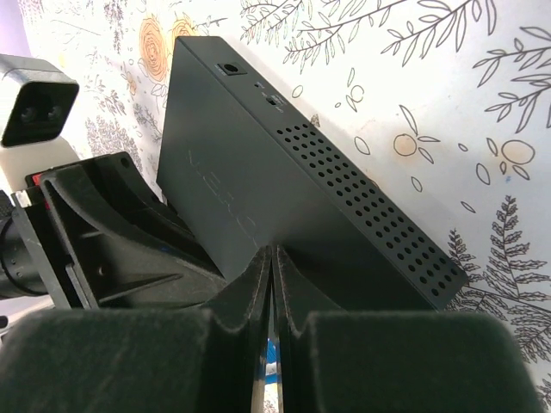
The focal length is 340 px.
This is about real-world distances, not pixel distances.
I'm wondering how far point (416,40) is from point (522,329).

10.0 cm.

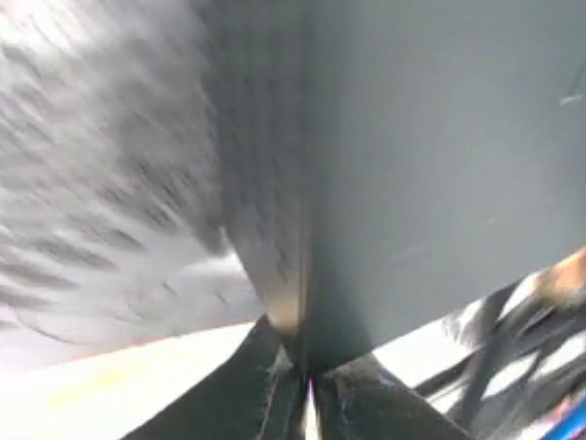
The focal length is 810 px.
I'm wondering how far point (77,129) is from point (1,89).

1.1 cm.

